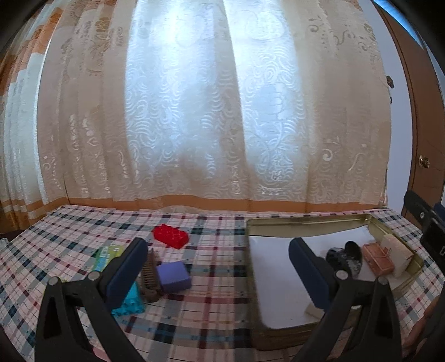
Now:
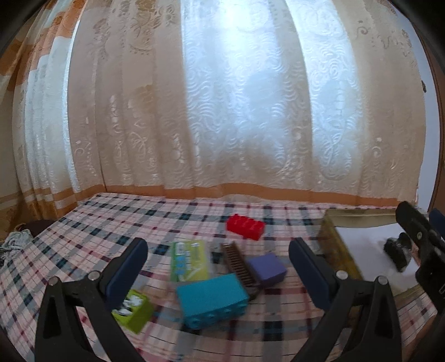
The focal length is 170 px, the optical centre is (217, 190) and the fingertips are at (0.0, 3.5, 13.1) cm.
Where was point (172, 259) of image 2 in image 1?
[96, 260]
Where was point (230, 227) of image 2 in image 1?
[156, 236]
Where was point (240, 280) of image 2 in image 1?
[143, 282]
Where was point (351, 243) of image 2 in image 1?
[273, 254]
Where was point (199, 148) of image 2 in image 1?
[136, 163]
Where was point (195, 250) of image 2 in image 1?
[114, 254]
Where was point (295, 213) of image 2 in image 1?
[228, 223]
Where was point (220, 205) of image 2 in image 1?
[158, 215]
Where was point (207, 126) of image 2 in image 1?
[143, 142]
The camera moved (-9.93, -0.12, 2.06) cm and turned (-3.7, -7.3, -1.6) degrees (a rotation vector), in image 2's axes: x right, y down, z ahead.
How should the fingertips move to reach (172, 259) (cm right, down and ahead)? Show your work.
Match in image 1: (96, 260)
Lens distortion: too large to triangulate
Depth ≈ 19.4 cm
Right of the camera ≈ -5.6 cm
Down from the camera ≈ 8.5 cm
From the fingertips = (right, down, depth) − fingertips = (-5.6, 8.5, 19.4) − (0.0, 3.5, 13.1) = (-5.6, 5.0, 6.3) cm
Between the fingers? no
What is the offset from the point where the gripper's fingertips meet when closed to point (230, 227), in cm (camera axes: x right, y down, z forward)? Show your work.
Match in image 1: (156, 236)
Lens distortion: too large to triangulate
Depth ≈ 29.2 cm
Right of the camera ≈ 2.3 cm
Down from the camera ≈ 6.5 cm
From the fingertips = (right, down, depth) − fingertips = (2.3, 6.5, 29.2) − (0.0, 3.5, 13.1) = (2.3, 3.0, 16.1) cm
Between the fingers? no
